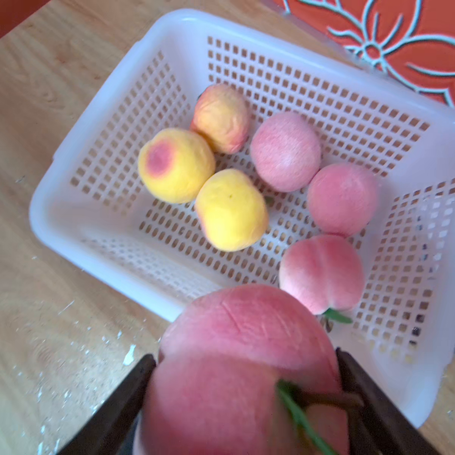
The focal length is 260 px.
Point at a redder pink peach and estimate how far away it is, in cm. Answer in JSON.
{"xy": [321, 267], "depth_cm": 22.9}
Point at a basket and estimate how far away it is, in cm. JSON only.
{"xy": [187, 48], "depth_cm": 29.5}
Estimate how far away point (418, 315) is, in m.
0.208
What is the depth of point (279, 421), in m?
0.064
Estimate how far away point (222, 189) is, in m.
0.251
